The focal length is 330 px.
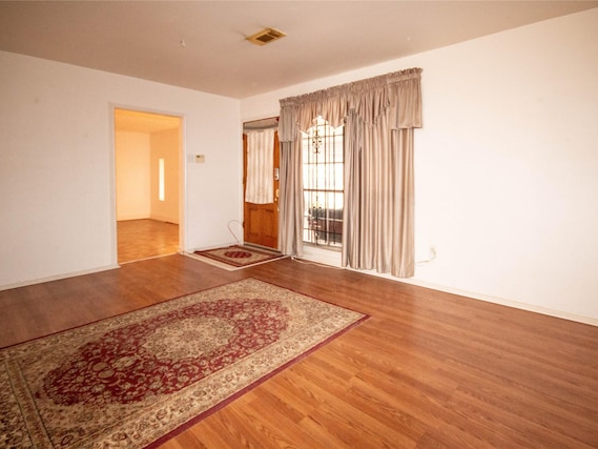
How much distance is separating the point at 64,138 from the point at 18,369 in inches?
125

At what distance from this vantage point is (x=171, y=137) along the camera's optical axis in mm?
9498

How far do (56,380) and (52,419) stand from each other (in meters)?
0.42

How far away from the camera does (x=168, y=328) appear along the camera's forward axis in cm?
291

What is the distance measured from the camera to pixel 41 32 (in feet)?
11.3

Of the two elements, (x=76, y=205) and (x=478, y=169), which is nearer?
(x=478, y=169)

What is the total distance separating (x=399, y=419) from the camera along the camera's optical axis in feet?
5.86

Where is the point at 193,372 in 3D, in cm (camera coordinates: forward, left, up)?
(226, 70, -100)

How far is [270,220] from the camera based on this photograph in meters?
6.06

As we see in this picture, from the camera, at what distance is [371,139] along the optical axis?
4243 mm

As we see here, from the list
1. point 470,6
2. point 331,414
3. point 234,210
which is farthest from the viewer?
point 234,210

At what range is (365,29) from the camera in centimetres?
323

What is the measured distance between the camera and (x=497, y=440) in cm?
162

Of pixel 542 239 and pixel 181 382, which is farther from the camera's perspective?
pixel 542 239

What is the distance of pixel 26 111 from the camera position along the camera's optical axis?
412 cm

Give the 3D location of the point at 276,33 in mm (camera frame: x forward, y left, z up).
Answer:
(3281, 213, 1895)

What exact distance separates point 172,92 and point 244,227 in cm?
267

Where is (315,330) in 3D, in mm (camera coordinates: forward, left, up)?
(2850, -150, -919)

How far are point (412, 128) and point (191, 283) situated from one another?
130 inches

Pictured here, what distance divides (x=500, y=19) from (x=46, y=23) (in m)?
4.27

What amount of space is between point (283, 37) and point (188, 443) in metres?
3.52

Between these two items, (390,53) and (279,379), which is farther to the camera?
(390,53)

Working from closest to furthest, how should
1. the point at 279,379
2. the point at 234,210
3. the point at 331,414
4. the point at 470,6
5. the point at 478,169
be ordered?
the point at 331,414
the point at 279,379
the point at 470,6
the point at 478,169
the point at 234,210
